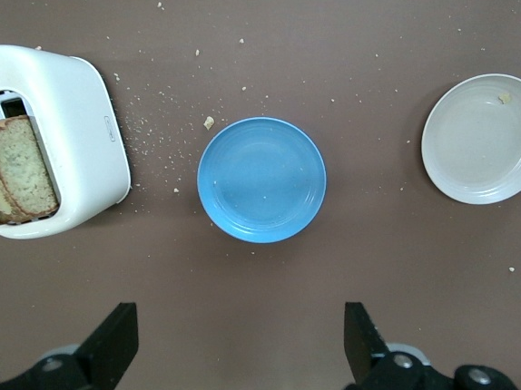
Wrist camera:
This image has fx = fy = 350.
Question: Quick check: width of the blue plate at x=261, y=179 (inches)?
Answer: Just about 7.8 inches.

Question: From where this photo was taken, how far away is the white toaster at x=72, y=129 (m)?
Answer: About 0.413 metres.

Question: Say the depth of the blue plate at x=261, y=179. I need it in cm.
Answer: 55.7 centimetres, roughly.

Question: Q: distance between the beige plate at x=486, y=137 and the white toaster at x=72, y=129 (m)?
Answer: approx 0.582 metres

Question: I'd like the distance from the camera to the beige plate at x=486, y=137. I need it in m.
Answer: The depth is 0.535 metres.

